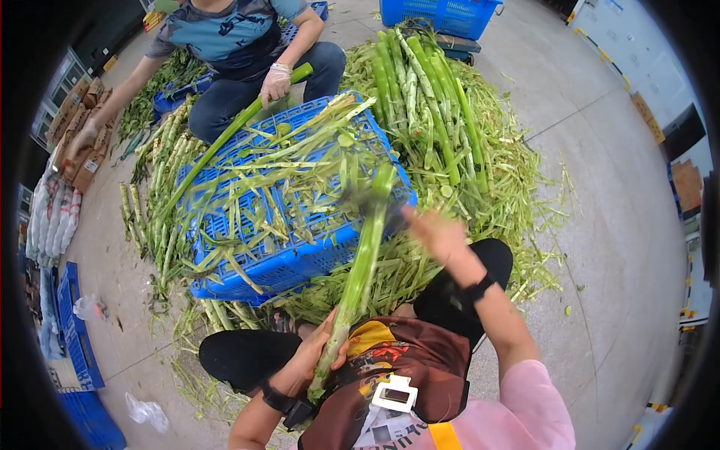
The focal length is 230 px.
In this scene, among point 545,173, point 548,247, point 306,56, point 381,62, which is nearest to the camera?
point 306,56

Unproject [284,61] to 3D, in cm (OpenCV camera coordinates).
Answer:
(-22.9, -45.7, 46.9)

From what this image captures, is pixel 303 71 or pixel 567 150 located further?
pixel 567 150

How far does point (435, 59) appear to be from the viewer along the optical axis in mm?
635

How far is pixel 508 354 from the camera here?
300 mm

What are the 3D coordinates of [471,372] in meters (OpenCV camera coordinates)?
(0.410, 0.570, 0.728)

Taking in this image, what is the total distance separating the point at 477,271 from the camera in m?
0.39

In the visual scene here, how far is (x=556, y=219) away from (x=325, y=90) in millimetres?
1185

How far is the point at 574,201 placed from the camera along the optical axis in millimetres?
907

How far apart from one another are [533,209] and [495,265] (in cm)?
62.4

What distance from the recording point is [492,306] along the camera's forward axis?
354 millimetres

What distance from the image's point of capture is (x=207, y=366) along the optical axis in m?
0.36

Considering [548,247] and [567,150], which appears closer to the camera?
[548,247]

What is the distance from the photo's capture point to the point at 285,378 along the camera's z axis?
0.32 metres

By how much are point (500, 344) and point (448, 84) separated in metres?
0.79

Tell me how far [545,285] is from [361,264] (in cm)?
92.2

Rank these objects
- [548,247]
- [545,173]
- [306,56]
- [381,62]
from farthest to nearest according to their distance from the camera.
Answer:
1. [545,173]
2. [548,247]
3. [381,62]
4. [306,56]

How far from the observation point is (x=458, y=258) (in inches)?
15.88

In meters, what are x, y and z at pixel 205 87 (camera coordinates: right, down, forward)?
(-0.933, -0.812, 0.871)

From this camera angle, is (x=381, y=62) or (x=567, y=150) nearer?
(x=381, y=62)

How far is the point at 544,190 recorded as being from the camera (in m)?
0.91

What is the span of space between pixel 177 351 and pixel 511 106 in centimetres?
224.2

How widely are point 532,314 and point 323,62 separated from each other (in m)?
1.22
